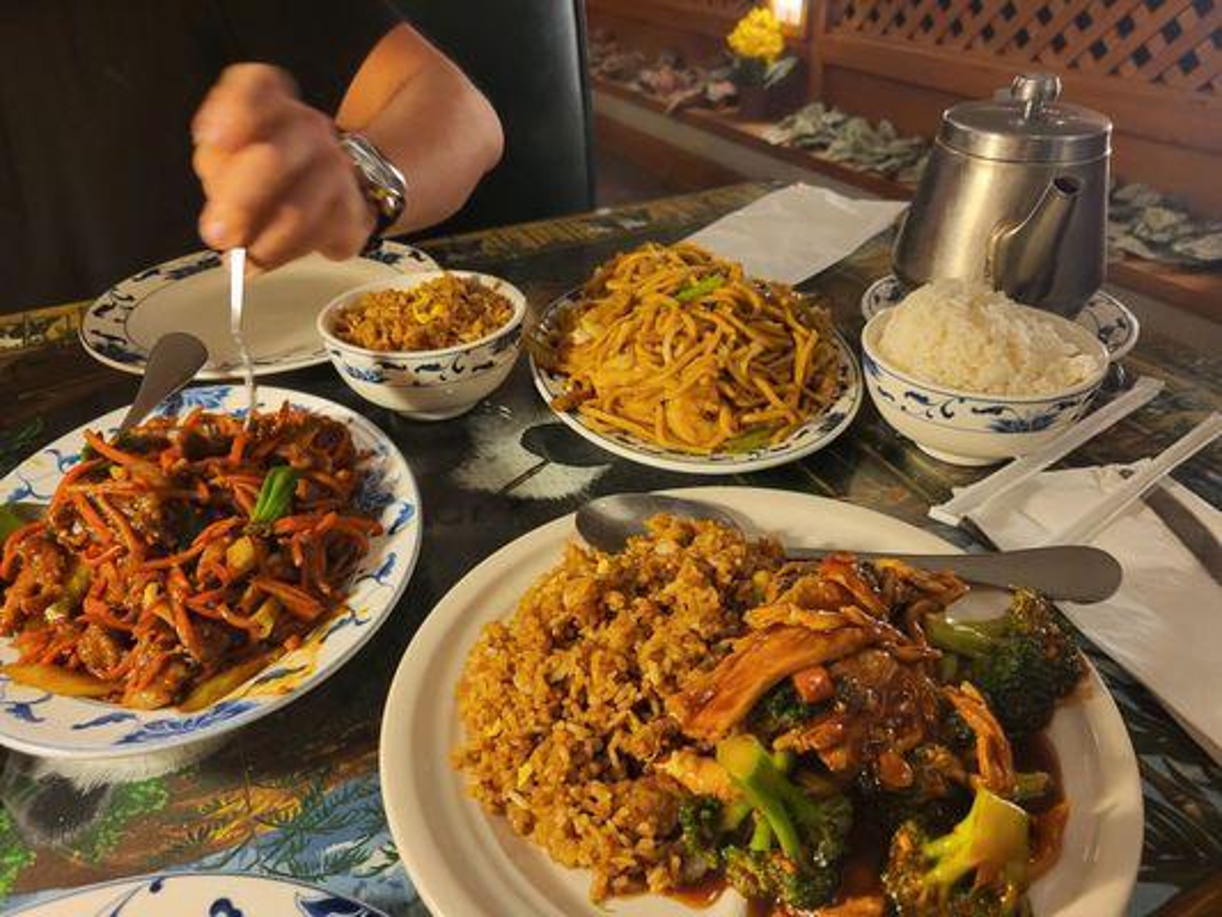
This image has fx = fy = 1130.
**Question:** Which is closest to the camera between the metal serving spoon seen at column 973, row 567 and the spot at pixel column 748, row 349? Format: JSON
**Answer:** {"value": "metal serving spoon seen at column 973, row 567"}

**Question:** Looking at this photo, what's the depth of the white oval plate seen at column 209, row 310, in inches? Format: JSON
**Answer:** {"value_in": 27.5}

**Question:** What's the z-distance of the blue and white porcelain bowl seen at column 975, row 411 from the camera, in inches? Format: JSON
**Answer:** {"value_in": 21.4}

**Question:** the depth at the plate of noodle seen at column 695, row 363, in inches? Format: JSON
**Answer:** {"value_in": 23.8}

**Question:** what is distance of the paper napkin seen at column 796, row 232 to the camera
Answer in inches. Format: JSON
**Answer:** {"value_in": 32.2}

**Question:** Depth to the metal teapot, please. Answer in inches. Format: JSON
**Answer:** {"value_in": 24.6}

